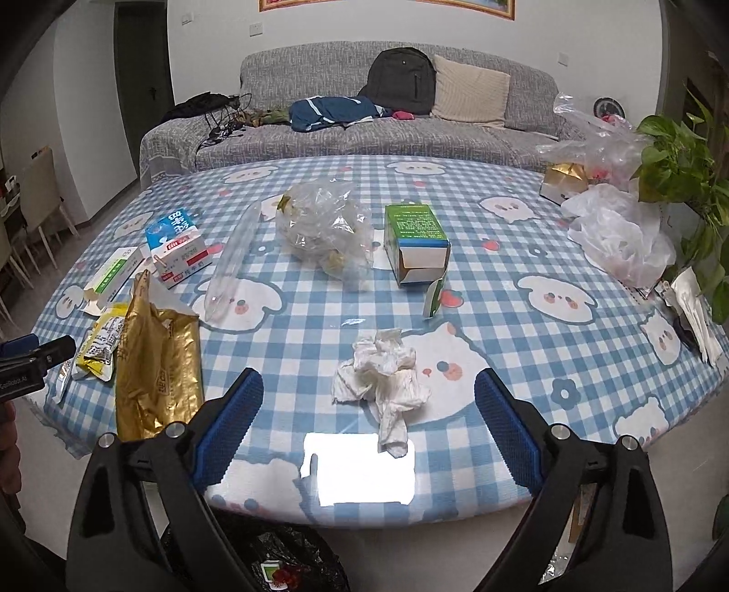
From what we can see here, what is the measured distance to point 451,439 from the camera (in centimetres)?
16.6

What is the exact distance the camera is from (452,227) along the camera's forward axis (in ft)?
1.133

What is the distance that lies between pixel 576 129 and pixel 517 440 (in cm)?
187.6

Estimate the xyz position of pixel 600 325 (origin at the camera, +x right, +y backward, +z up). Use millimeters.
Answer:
(250, -232, -31)

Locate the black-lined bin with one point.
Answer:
[283,565]

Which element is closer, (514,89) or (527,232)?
(527,232)

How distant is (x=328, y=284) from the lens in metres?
0.269

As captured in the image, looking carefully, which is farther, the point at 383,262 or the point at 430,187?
the point at 430,187

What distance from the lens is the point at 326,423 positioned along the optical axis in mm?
175

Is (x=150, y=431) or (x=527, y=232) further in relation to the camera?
(x=527, y=232)

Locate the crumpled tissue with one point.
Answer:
(383,378)

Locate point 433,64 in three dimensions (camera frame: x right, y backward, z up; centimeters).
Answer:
(33.1, -109.0, 123.3)

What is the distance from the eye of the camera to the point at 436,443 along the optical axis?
0.165 metres

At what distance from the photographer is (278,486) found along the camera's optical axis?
141mm

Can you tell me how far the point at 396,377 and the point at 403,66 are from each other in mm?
1537

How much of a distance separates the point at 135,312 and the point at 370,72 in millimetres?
1531

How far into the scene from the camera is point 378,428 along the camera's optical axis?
0.173 meters

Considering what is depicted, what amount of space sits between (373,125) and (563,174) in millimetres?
819

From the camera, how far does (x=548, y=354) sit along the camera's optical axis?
0.211 meters
